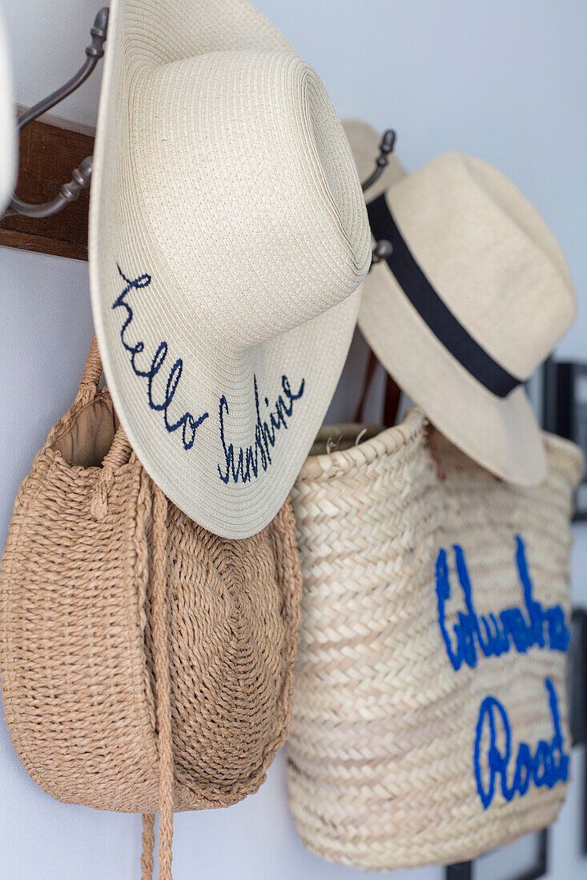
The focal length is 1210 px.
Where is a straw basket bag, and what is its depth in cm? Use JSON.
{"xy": [426, 650], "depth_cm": 92.0}
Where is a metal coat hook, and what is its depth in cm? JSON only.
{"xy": [50, 102], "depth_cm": 68.1}
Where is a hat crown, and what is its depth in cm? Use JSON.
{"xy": [246, 190], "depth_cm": 68.1}
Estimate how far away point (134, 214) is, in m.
0.681
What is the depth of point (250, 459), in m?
0.767
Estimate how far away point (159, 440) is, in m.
0.679
